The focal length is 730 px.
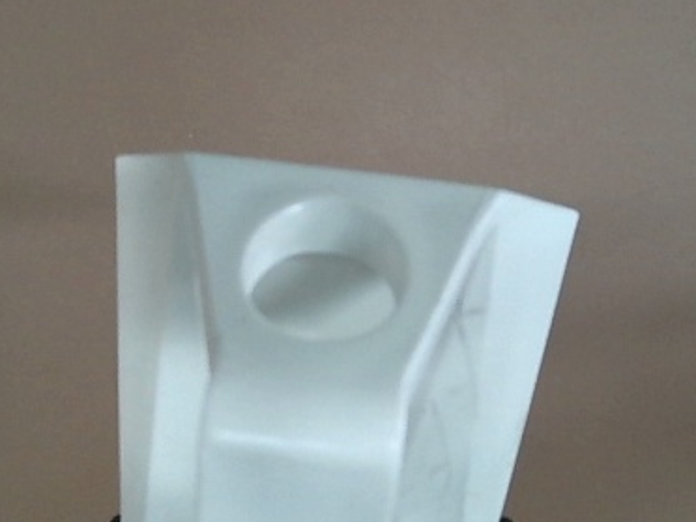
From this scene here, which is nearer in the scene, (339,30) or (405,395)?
(405,395)

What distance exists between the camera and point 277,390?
0.302ft

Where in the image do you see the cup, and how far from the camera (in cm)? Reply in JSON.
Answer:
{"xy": [311, 442], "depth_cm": 9.0}

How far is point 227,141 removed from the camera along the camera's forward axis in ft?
1.501

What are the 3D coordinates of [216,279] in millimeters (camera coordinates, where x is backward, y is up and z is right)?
(-102, -3, -18)

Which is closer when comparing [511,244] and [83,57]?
[511,244]

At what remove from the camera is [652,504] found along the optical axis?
23.54 inches

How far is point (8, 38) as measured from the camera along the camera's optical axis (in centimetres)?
41.3

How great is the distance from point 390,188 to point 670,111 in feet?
1.738

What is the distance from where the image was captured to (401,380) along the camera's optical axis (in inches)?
3.71

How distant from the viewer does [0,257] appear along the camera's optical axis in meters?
0.420

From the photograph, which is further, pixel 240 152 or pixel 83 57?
pixel 240 152

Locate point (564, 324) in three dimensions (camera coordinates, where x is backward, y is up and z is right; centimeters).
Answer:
(-55.3, -4.9, 16.6)

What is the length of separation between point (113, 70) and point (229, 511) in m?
0.389

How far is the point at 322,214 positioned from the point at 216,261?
1.8cm

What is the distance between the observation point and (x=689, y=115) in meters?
0.576

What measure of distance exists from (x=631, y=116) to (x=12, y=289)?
0.452m

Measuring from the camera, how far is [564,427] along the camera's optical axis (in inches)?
22.06
